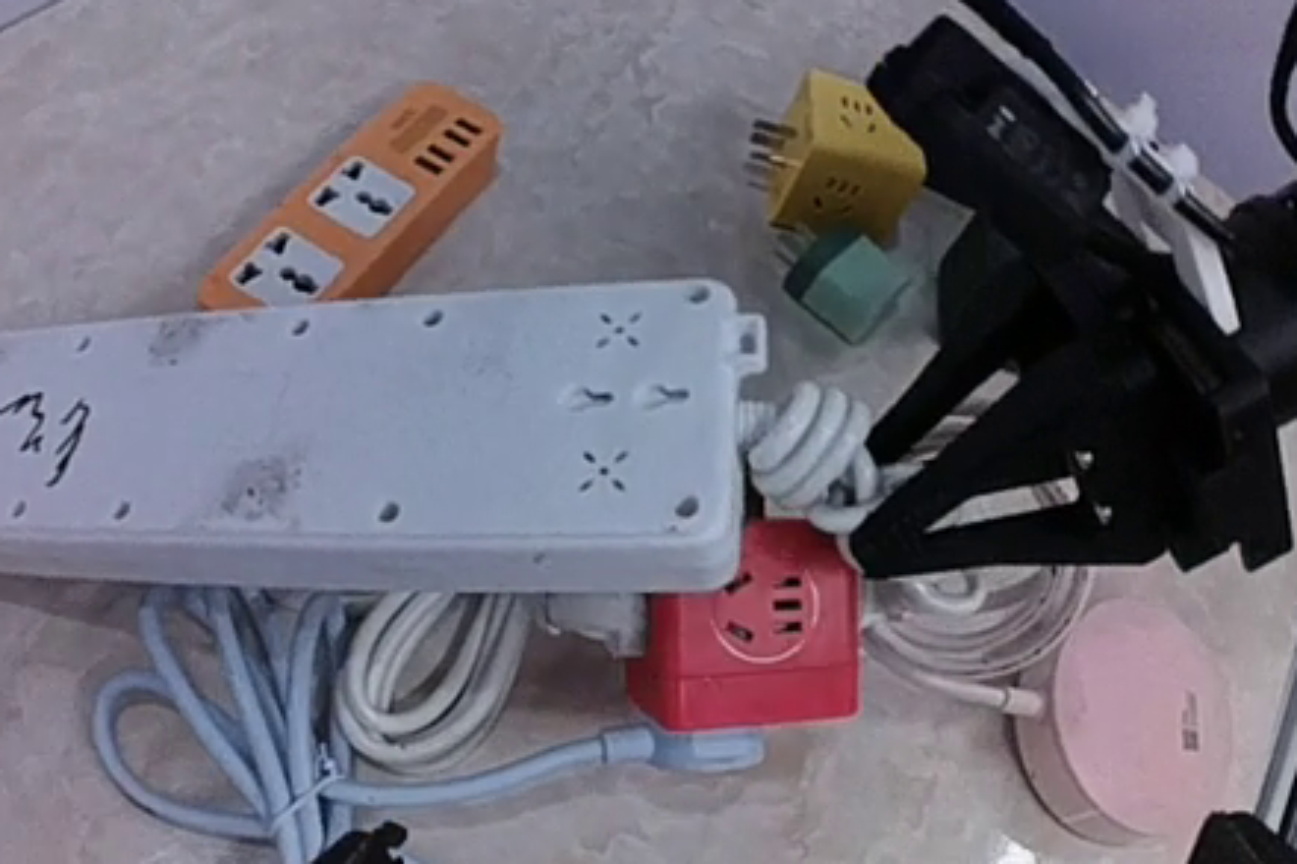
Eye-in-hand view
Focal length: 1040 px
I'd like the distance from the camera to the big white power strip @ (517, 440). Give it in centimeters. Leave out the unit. 24.3
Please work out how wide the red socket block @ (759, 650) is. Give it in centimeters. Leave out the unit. 5.6
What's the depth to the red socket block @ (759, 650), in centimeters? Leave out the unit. 26.5
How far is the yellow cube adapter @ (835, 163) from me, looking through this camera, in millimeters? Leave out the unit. 484
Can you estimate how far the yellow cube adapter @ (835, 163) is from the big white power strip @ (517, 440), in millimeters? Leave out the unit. 280
